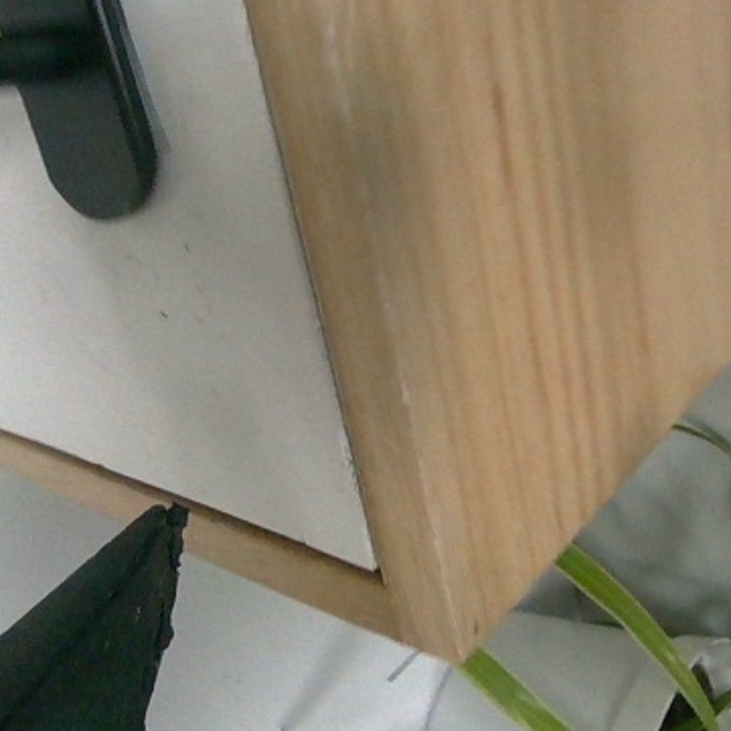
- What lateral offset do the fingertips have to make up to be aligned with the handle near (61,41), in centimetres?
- 5.3 centimetres left
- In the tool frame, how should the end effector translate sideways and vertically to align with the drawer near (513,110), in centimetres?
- 0.6 centimetres right; 4.2 centimetres up
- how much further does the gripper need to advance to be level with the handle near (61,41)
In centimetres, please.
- about 3.1 centimetres
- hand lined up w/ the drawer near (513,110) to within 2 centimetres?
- no
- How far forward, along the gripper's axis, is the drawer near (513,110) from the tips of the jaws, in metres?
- about 0.033 metres
